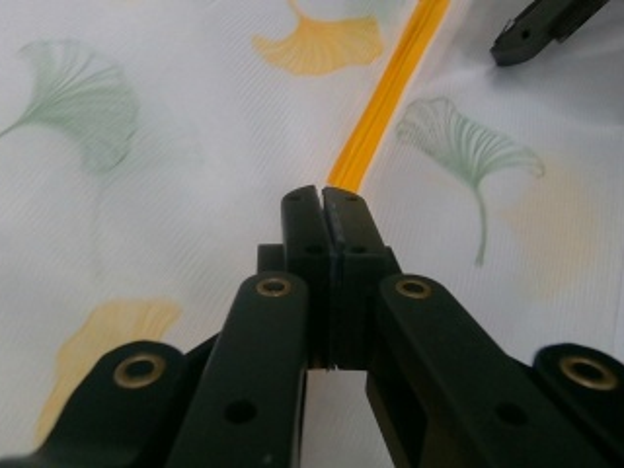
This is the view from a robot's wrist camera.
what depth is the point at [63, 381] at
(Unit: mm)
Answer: 107 mm.
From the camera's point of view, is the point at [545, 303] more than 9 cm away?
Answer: Yes.
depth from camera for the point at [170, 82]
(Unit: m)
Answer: 0.145 m.
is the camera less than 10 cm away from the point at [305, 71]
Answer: No.
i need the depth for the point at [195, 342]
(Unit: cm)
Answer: 11.6 cm.
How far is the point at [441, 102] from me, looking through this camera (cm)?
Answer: 16.1 cm.
